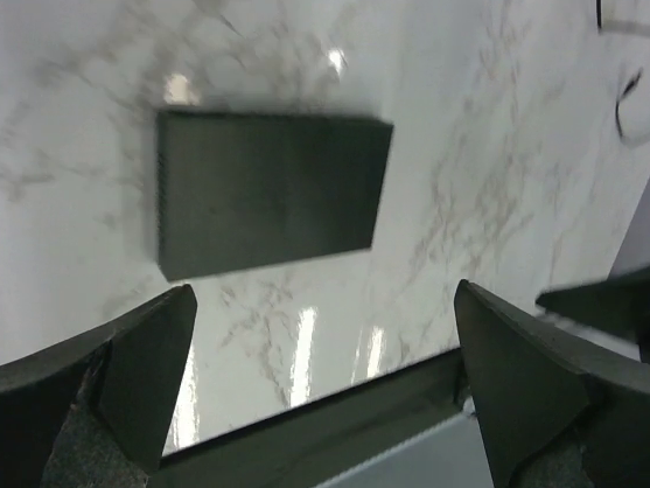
**Question:** In terms of distance from the camera, does the surface at 1,56 exceed the surface at 431,78?
**Answer:** Nope

**Question:** is the surface at 267,377 closer than 8.6 inches to the camera
**Answer:** Nope

**Question:** Along the viewing direction, how far away is the surface at 592,159?
**Answer:** 21.5 inches

**Question:** Please estimate how far the surface at 267,377 lies from the surface at 619,422.
**Answer:** 13.9 inches

**Question:** 2 inches — is the surface at 123,335 closer than that to the camera?
**Answer:** Nope

**Question:** Please tell me the depth of the surface at 619,422 as seen from the camera.
**Answer:** 2.6 inches

**Question:** Estimate the camera's range to the surface at 628,462.
**Answer:** 2.5 inches

